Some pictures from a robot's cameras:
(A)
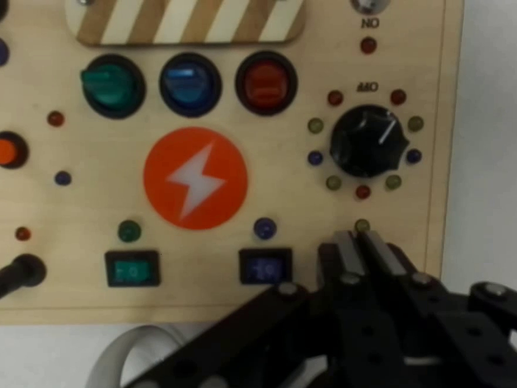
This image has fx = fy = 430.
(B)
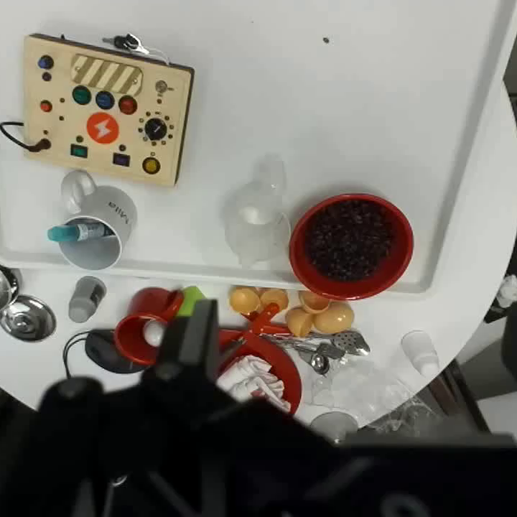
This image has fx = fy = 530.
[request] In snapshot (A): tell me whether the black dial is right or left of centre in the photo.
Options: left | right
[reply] right
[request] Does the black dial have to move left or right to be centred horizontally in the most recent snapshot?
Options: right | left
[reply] right
